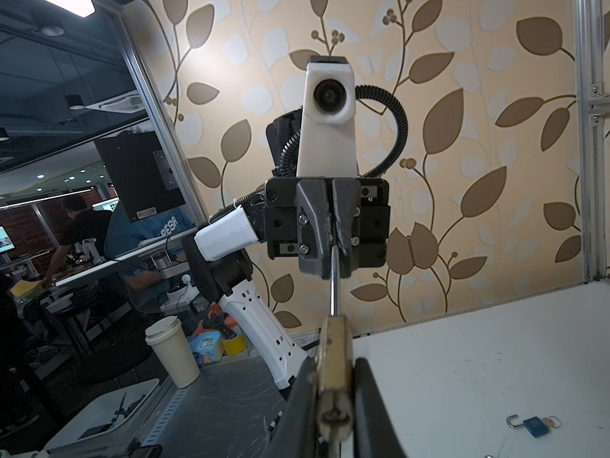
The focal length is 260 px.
**Can you tell how far the brass padlock located at (335, 355) is from the camera?
1) 8.9 cm 2) 19.5 cm**
1) 8.9 cm

**Taking the spot at (335, 123) as the reference, how far behind it is the blue padlock located at (536, 427) in depth?
1) 20.9 cm 2) 31.5 cm**
1) 20.9 cm

**Is it the spot at (438, 132) or the spot at (444, 290) that's closer to the camera?
1) the spot at (444, 290) 2) the spot at (438, 132)**
2) the spot at (438, 132)

**Estimate how far from the lens the spot at (232, 114) is.
1) 71.1 cm 2) 35.1 cm 3) 17.3 cm 4) 8.5 cm**
1) 71.1 cm

**The spot at (183, 444) — depth?
1) 126.2 cm 2) 65.7 cm**
2) 65.7 cm

**What's the camera depth reading for the spot at (597, 260)?
1) 107.9 cm 2) 62.5 cm**
2) 62.5 cm

**How far away from the viewer does the spot at (224, 136) sit?
1) 352.3 cm 2) 73.2 cm 3) 160.6 cm 4) 33.4 cm**
2) 73.2 cm

